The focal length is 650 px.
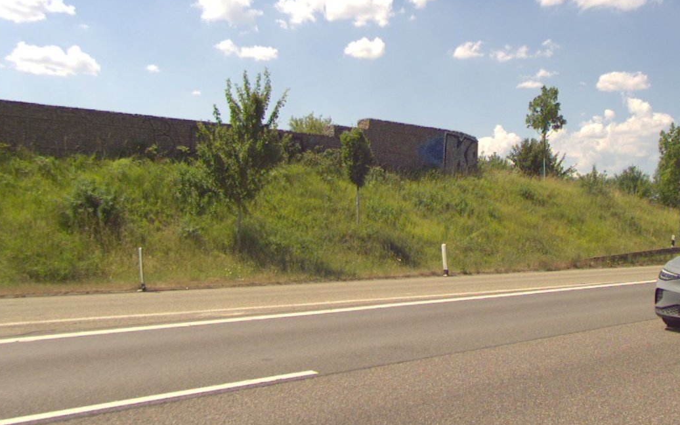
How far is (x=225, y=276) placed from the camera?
18.8 m

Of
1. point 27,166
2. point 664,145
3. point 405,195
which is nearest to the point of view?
point 27,166

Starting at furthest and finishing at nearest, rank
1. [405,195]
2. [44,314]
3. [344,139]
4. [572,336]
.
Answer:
1. [405,195]
2. [344,139]
3. [44,314]
4. [572,336]

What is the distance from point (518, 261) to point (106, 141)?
16663 mm

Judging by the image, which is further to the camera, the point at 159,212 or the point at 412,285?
the point at 159,212

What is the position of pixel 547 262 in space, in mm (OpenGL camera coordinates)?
(7919, -1813, -24386)

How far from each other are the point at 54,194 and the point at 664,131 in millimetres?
32309

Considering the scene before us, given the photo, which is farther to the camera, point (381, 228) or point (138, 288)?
point (381, 228)

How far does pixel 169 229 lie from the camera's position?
22003 mm

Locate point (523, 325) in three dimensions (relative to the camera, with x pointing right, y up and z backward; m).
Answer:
(2.81, -1.66, -9.80)

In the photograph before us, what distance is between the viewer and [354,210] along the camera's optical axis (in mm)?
26755

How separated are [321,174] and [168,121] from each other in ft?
21.9

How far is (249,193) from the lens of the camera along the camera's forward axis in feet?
72.3

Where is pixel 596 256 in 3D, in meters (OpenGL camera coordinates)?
(10.75, -1.76, -26.74)

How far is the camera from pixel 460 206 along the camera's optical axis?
2954 centimetres

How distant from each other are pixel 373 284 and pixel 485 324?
7.42 metres

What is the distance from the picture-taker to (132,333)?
359 inches

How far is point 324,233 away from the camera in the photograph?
24.5 m

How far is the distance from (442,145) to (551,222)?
700 cm

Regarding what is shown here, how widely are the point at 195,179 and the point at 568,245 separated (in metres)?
17.3

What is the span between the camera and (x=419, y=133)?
3379cm

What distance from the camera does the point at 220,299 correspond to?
13.9 meters

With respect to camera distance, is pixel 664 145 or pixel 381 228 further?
pixel 664 145
